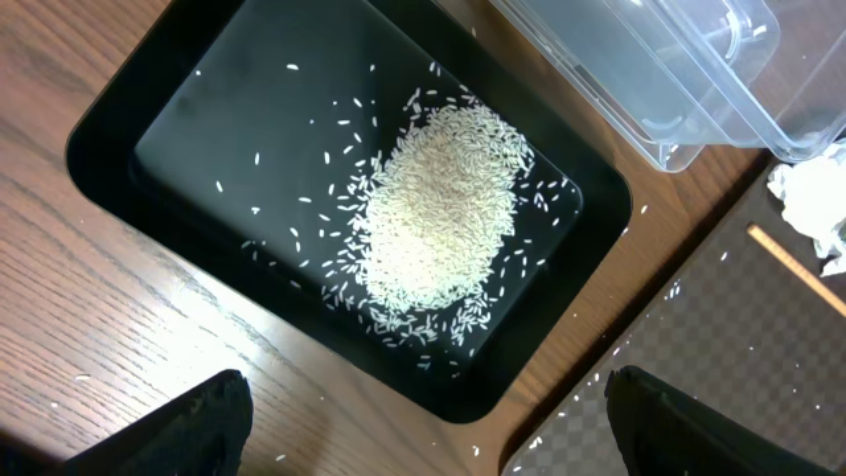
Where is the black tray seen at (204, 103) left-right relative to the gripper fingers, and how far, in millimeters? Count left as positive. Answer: 128
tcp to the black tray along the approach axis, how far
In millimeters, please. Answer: 185
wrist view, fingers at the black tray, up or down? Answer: up
